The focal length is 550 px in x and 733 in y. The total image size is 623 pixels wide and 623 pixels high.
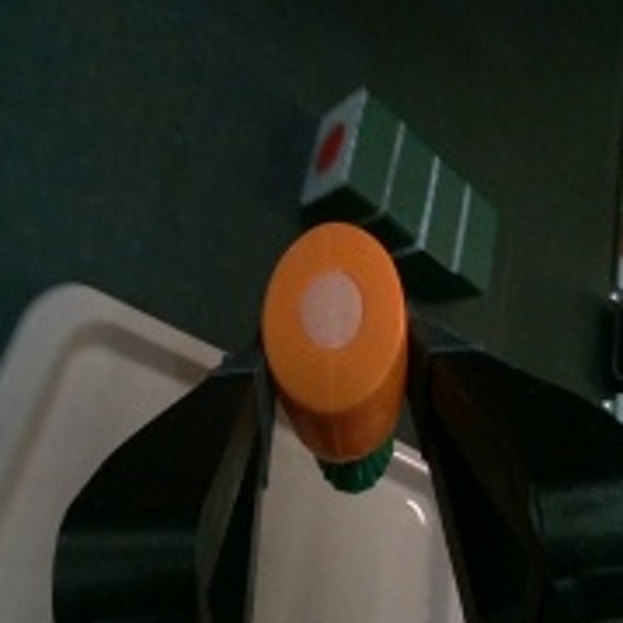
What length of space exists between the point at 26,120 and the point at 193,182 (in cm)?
6.6

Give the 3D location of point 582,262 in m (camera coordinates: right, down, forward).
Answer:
(0.198, -0.027, 0.391)

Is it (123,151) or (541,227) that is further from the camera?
(541,227)

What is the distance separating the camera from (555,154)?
38.4 cm

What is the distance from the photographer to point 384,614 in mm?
270

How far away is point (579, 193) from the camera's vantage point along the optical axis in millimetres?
397

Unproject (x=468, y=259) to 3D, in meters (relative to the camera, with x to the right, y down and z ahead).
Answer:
(0.077, -0.019, 0.264)

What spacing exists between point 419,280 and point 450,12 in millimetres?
147

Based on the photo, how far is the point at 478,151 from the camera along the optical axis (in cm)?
33.9

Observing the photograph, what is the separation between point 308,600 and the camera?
249mm

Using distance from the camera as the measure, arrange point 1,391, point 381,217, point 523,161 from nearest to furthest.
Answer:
point 1,391 < point 381,217 < point 523,161

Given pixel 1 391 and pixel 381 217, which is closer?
pixel 1 391

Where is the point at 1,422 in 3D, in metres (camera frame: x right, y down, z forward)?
(-0.101, 0.027, 0.182)

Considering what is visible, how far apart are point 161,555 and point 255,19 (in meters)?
0.228

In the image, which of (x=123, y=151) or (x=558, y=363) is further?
(x=558, y=363)

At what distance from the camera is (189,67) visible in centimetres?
24.0

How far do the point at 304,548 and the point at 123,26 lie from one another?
188 millimetres

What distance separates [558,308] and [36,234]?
320 mm

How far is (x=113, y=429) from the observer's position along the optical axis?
21.0 centimetres

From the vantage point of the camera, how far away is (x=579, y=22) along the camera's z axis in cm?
42.1

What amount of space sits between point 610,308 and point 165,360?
343 mm

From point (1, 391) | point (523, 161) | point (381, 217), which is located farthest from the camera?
point (523, 161)

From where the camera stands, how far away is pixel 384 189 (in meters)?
0.239
